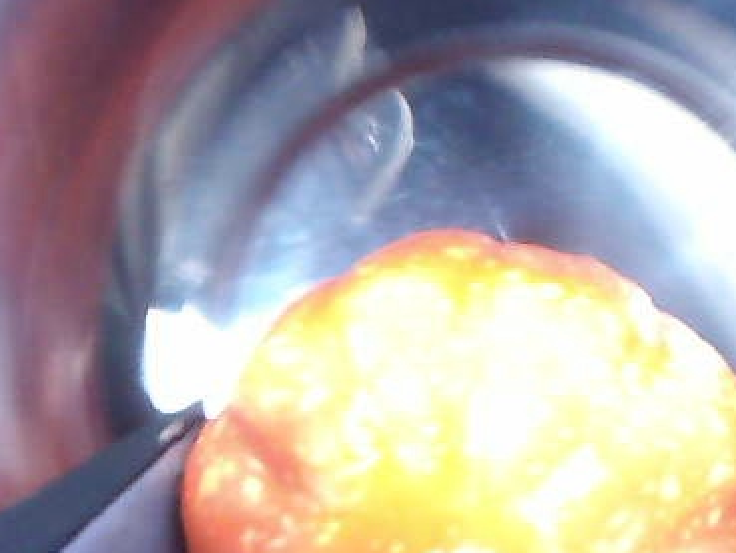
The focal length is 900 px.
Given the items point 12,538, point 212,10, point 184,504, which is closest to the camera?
point 12,538

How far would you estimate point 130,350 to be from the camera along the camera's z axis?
188 millimetres

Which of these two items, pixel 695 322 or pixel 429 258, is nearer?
pixel 429 258

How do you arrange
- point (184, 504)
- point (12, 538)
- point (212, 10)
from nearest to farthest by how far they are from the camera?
point (12, 538) → point (184, 504) → point (212, 10)

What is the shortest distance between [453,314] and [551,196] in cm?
9.6

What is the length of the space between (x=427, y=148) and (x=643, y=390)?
4.10 inches

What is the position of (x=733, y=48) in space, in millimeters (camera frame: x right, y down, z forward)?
(73, -46, 172)

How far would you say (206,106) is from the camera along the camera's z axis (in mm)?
184

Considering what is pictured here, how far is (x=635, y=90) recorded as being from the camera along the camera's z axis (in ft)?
0.60

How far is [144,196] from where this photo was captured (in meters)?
0.18

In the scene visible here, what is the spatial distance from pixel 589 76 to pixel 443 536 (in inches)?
4.69

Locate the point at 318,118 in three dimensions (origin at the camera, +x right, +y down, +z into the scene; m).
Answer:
(-0.010, -0.033, 0.190)

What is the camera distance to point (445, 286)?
0.11 meters

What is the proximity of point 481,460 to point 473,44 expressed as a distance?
111 millimetres

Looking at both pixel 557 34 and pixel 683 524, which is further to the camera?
pixel 557 34

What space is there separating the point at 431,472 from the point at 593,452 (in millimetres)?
18

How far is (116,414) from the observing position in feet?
0.61

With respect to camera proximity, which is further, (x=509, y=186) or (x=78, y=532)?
(x=509, y=186)

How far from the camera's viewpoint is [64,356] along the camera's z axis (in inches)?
7.09

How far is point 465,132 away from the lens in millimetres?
192

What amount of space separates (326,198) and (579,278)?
9.5 centimetres

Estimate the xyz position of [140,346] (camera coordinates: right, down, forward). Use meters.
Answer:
(-0.045, 0.014, 0.189)

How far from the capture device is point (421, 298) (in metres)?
0.10
